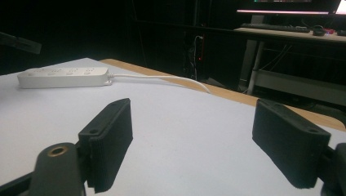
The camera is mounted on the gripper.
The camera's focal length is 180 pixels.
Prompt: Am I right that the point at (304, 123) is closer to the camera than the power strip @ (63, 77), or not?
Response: yes

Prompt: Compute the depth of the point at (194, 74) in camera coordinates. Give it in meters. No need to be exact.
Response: roughly 2.14 meters

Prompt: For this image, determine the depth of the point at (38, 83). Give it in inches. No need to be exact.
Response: roughly 17 inches

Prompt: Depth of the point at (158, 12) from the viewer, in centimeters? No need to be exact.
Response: roughly 147 centimeters

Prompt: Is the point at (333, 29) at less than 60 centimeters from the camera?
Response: no

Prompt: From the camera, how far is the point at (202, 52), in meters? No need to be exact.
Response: roughly 2.22 meters

